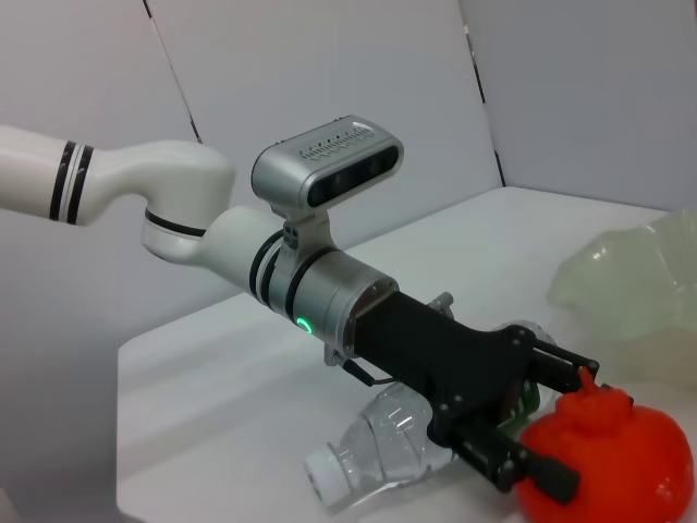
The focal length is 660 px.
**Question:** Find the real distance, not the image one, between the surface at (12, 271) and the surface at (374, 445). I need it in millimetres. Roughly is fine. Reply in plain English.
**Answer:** The segment joining the surface at (12, 271) and the surface at (374, 445) has a length of 589 millimetres.

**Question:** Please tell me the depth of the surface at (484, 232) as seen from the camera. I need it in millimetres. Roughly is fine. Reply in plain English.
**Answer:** The surface at (484, 232) sits 826 millimetres from the camera.

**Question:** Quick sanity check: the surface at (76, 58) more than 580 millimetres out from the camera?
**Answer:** Yes

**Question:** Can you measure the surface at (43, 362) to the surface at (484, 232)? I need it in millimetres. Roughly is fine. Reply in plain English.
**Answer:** Going straight from the surface at (43, 362) to the surface at (484, 232) covers 576 millimetres.

